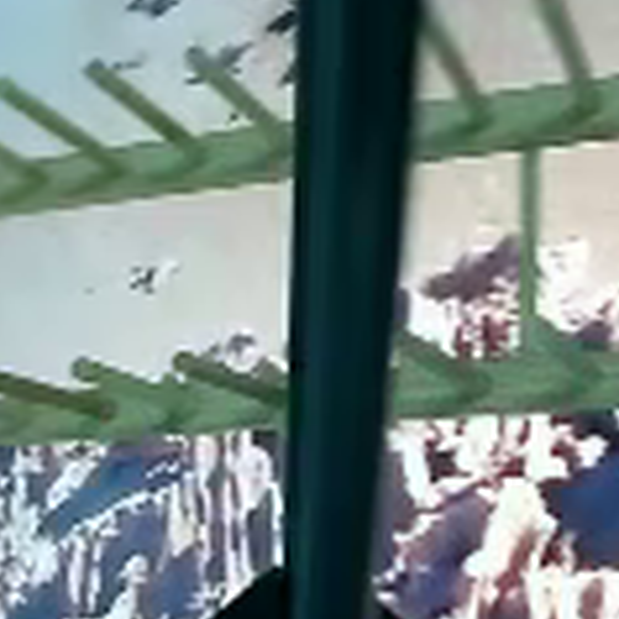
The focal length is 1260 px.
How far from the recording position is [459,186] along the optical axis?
47.3 centimetres

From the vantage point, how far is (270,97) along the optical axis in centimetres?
51.5

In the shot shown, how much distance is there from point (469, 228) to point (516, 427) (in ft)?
0.253

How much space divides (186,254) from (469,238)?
4.60 inches

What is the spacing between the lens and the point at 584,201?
0.452 metres

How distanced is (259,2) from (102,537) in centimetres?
22.7

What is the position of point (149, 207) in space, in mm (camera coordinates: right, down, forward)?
(-66, -42, 524)

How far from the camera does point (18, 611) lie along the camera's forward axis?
50.1cm

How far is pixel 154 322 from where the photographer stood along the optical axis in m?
0.509

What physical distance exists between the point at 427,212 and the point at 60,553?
7.81 inches

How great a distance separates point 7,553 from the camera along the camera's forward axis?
510 millimetres

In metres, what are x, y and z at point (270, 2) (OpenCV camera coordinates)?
(-0.016, -0.124, 0.526)

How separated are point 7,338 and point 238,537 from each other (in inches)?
5.60

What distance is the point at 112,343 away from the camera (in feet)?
1.689

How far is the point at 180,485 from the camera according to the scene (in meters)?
0.486

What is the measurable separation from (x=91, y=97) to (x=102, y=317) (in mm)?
100

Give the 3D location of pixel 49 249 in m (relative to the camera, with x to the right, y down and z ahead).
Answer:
(-0.111, -0.026, 0.539)

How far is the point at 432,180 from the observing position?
1.572ft
